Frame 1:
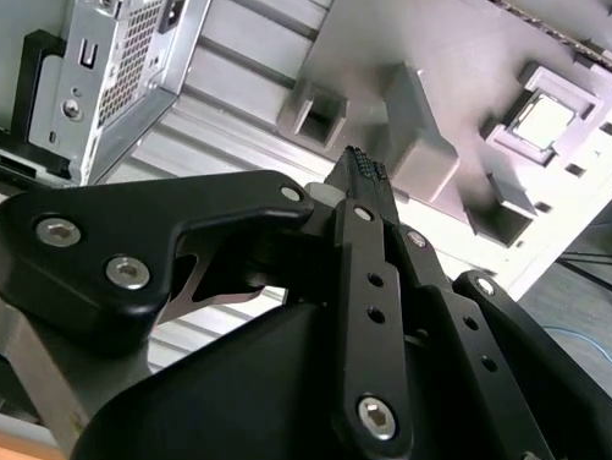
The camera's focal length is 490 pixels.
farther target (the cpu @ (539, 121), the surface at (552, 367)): The cpu @ (539, 121)
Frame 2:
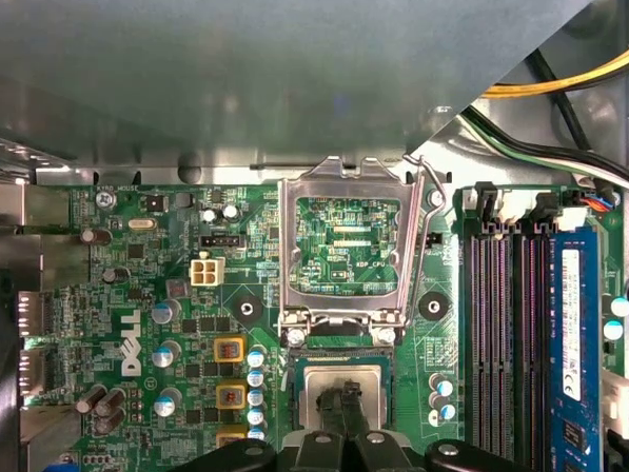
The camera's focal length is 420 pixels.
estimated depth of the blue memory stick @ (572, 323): 14.8 cm
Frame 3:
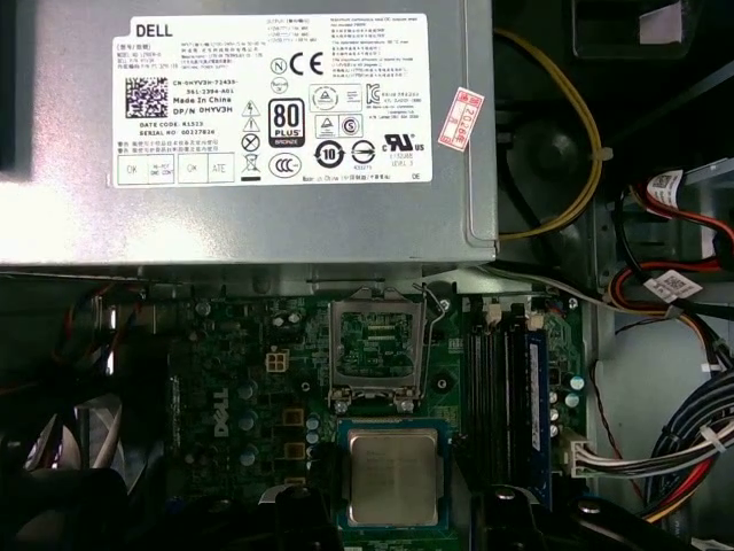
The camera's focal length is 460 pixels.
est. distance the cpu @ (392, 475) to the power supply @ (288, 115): 11.5 cm
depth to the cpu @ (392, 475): 14.9 cm
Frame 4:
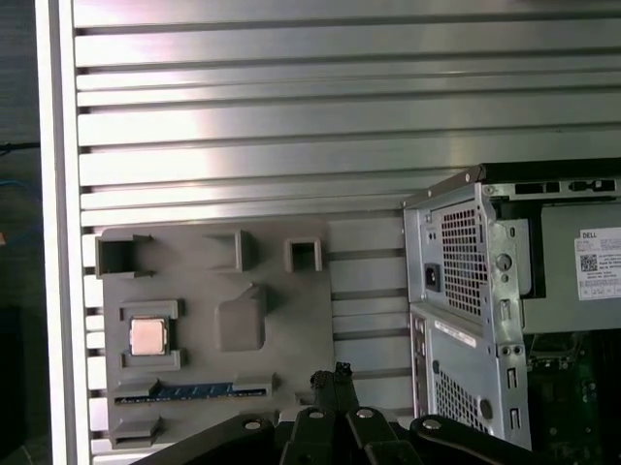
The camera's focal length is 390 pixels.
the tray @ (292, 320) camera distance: 37.4 cm
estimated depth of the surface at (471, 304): 27.2 cm
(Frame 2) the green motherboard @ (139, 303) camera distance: 16.6 cm
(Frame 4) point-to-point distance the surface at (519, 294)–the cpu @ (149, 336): 30.7 cm
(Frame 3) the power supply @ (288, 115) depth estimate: 11.1 cm
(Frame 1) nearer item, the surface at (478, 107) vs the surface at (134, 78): The surface at (134, 78)
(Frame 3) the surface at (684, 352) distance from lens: 27.0 cm
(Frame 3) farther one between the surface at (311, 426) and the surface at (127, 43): The surface at (311, 426)
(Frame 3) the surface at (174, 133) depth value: 11.0 cm
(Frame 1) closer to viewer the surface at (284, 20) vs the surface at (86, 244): The surface at (86, 244)
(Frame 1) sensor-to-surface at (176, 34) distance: 33.5 cm
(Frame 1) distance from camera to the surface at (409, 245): 12.5 cm
